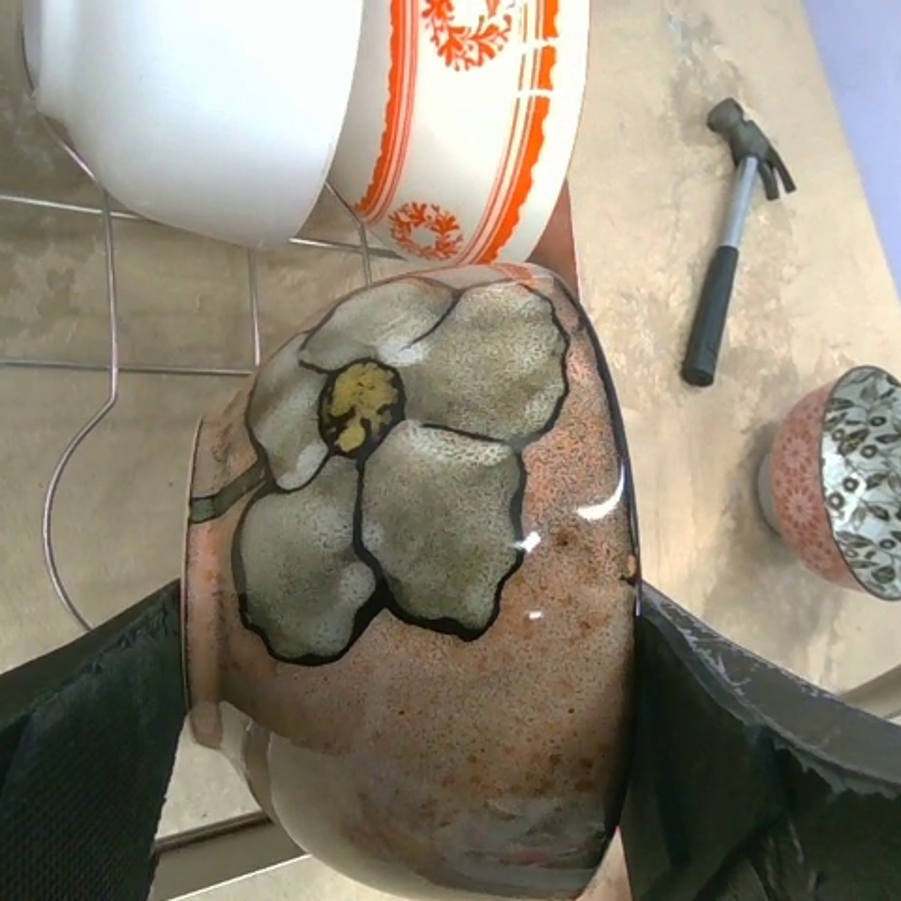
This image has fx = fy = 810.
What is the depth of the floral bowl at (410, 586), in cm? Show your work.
Actual span: about 6.8 cm
Opposite edges: (184, 580), (637, 580)
Span in the image = 637 - 184 = 453 px
Depth = focal length * actual span / span in the image = 810 * 6.8 / 453 = 12.2 cm
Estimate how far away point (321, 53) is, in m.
0.15
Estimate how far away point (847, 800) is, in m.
0.07
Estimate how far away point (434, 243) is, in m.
0.22
